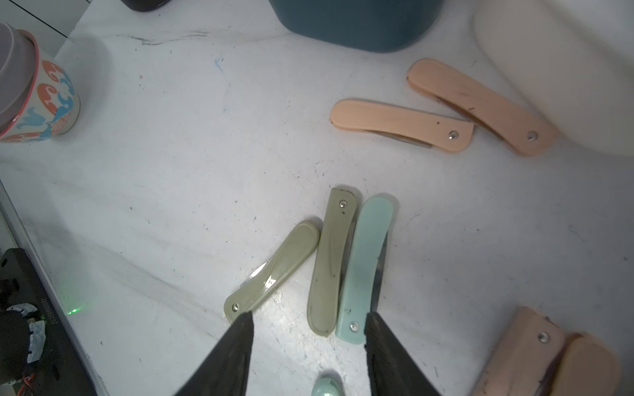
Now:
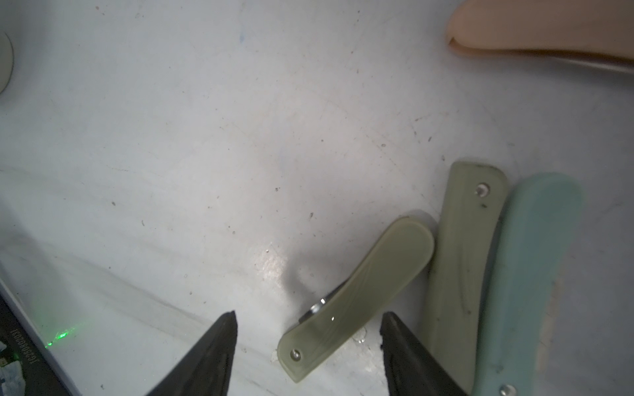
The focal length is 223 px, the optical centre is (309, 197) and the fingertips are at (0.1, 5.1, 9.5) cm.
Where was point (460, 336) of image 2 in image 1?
[328, 290]
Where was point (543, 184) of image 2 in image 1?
[373, 201]
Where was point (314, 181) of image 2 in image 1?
[258, 197]
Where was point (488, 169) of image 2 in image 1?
[346, 192]
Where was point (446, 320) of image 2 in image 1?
[320, 281]
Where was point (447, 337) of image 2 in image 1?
[321, 291]
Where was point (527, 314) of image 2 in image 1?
[364, 276]
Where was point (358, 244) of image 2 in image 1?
[281, 237]
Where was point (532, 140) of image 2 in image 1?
[374, 177]
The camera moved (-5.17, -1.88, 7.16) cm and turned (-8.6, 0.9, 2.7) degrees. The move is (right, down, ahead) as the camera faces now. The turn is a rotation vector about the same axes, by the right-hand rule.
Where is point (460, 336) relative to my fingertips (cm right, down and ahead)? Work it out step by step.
Match in image 1: (328, 290)
Lens distortion: small
Corrected for the turn = (328, 290) rotated by (8.6, -0.9, -2.7) degrees = (327, 252)
Parallax in x = 327 - 460 = -133 px
Pixels from centre = 327 - 309 = 18 px
Depth = (focal length * move right - pixels from centre * move ahead) / parallax = (223 * (-5.17) - 18 * 7.16) / (-133) = (-1152.91 - 128.88) / (-133) = -1281.79 / (-133) = 9.6 cm
Right of the camera: about 6.6 cm
Down from the camera: about 5.6 cm
From the fingertips = (right, down, depth) - fingertips = (6.6, 5.6, 9.6) - (0.1, 5.1, 9.5) = (6.5, 0.5, 0.1) cm
Between the fingers? no
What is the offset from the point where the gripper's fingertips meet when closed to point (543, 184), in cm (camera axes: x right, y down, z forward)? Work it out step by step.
Match in image 1: (373, 201)
Lens distortion: small
Corrected for the turn = (373, 201) rotated by (8.6, -0.9, -2.7) degrees = (369, 164)
Parallax in x = 369 - 543 = -174 px
Pixels from centre = 369 - 309 = 60 px
Depth = (focal length * move right - pixels from centre * move ahead) / parallax = (223 * (-5.17) - 60 * 7.16) / (-174) = (-1152.91 - 429.6) / (-174) = -1582.51 / (-174) = 9.1 cm
Right of the camera = (x - centre x) * depth / focal length = (543 - 309) * 9.1 / 223 = 9.5 cm
Down from the camera = (y - centre y) * depth / focal length = (184 - 197) * 9.1 / 223 = -0.5 cm
From the fingertips = (right, down, depth) - fingertips = (9.5, -0.5, 9.1) - (0.1, 5.1, 9.5) = (9.4, -5.6, -0.4) cm
Between the fingers? no
